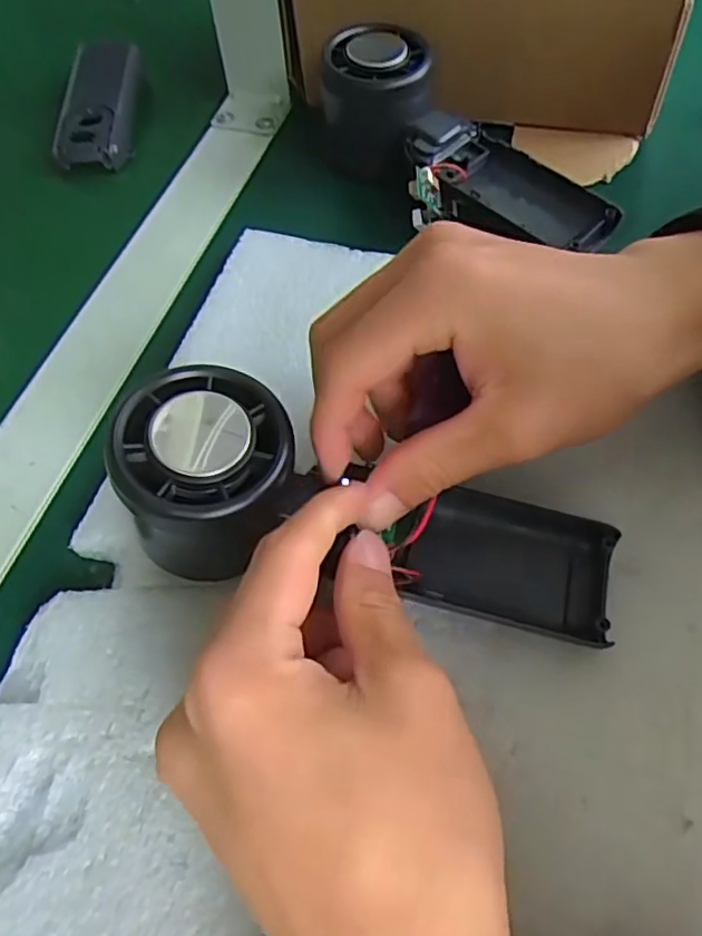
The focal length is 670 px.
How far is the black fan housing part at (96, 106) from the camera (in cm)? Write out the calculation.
Endpoints: (104, 40), (90, 164)
Physical size ~ 7.4 cm
Size in pixels = sqrt((104 - 90)**2 + (164 - 40)**2) = 125 px
Distance = focal length * physical size / size in pixels = 670 * 7.4 / 125 = 39.7 cm
